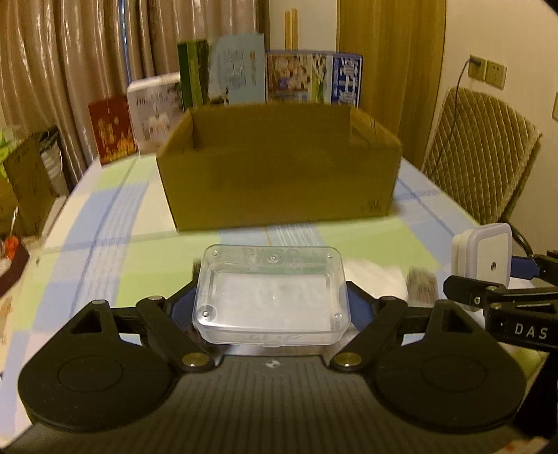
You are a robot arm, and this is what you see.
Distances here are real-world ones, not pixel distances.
Straight-line distance, pixel 190,165 to pixel 207,285: 22.2 centimeters.
The distance from the camera to pixel 438,213 is 41.7 centimeters.
The distance separating pixel 438,213 and pixel 107,292 is roughly 55.9 centimeters.
The 3D distance between pixel 179,100 and pixel 242,205 comes to 37.1 centimeters.
The range from the camera to pixel 190,165 is 31.4 centimeters.
Of pixel 254,30 and pixel 207,285, the more distant from the viewpoint is pixel 254,30.
From where the picture was taken, pixel 179,100 is about 54.6 centimeters away.
Measured from the camera, pixel 107,292 is 29.2 centimeters away.
